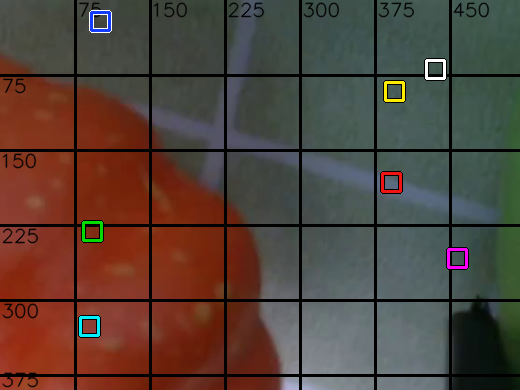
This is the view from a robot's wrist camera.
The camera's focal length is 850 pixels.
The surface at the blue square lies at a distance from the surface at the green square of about 5.0cm.
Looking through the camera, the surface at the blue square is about 13.6cm away.
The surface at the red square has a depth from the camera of 13.2cm.
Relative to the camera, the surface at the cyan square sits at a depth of 9.3cm.
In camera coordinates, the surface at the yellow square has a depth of 12.7cm.
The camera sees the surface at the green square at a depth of 9.7cm.
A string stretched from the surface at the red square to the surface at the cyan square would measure 5.7cm.
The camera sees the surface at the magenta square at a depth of 13.3cm.
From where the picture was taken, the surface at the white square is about 12.4cm away.
